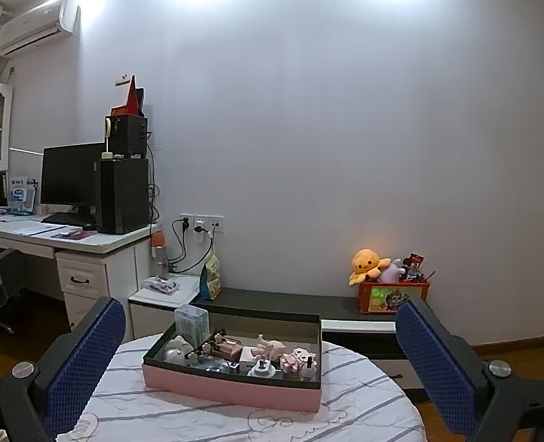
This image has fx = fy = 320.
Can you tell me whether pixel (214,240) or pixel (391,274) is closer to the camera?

pixel (391,274)

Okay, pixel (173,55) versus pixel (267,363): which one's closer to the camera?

pixel (267,363)

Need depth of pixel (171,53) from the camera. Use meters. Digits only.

1.57

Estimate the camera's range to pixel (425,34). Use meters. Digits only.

1.37

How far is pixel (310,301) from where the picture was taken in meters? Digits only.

1.55

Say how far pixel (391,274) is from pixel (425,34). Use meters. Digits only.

1.25

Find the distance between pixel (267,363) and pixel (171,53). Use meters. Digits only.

1.69

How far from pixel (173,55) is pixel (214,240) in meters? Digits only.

1.05

